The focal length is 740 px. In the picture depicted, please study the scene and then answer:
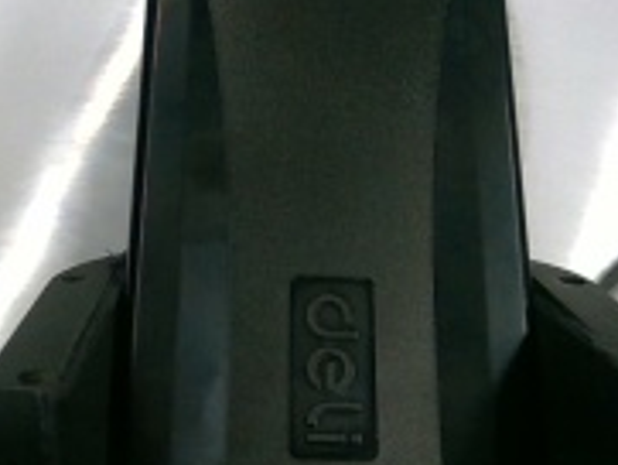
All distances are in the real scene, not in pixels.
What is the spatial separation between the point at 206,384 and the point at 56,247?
0.182 ft

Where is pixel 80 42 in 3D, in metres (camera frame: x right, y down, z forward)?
(-0.041, -0.034, 0.131)

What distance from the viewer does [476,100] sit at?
90mm

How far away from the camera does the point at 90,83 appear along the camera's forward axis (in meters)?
0.129

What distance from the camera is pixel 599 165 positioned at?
0.131 metres

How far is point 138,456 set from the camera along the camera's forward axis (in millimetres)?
73

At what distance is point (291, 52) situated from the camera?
0.292ft

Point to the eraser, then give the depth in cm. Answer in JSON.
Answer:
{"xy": [319, 165], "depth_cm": 8.4}

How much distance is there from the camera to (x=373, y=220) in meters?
0.083

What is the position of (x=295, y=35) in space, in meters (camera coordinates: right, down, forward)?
(-0.002, -0.023, 0.090)

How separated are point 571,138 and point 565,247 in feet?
0.065

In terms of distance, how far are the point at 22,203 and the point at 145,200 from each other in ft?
0.163

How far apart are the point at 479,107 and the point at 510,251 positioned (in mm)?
18

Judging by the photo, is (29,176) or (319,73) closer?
(319,73)

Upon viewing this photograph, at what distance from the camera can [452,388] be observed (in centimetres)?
7.8

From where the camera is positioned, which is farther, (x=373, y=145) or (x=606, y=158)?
(x=606, y=158)

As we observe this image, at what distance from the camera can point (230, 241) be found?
0.081m
